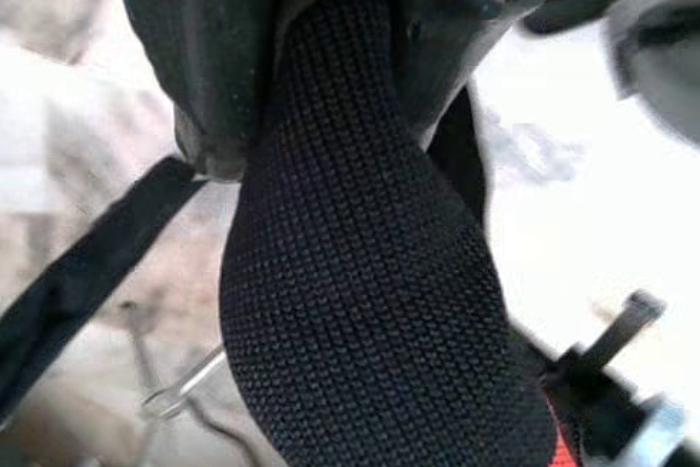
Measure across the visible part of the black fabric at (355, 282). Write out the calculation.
Physical span ≈ 3.0 cm
Opposite edges: (224, 333), (481, 235)
Span in pixels = sqrt((481 - 224)^2 + (333 - 235)^2) = 275 px
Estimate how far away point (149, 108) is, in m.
1.054
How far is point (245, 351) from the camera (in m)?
0.062
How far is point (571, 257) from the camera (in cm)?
90.9
